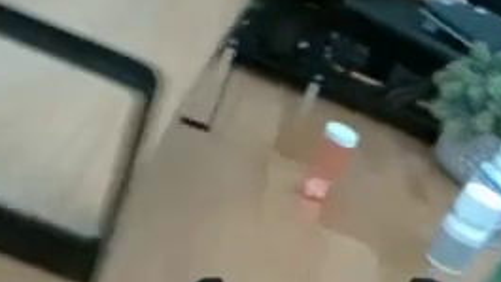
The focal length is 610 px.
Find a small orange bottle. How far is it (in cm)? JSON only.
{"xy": [339, 142], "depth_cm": 47.3}
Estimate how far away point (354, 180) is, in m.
0.582
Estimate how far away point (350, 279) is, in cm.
42.6
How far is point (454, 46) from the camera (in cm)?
97.4
